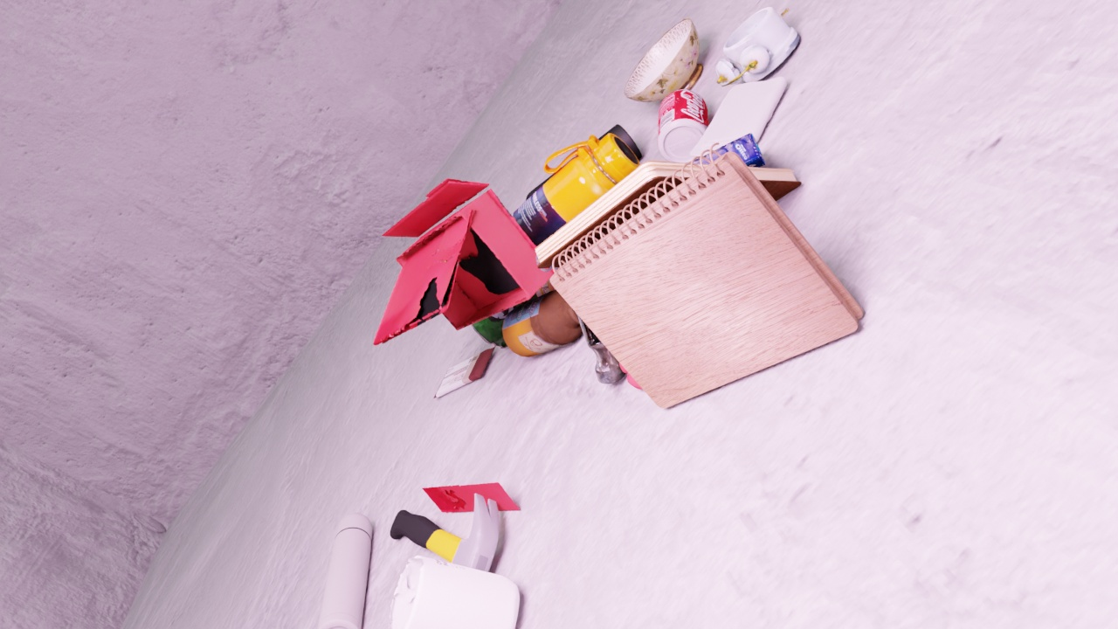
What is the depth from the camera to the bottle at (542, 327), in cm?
98.6
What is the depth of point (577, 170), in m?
1.151
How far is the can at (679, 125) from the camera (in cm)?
102.4
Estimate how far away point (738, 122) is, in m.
0.911
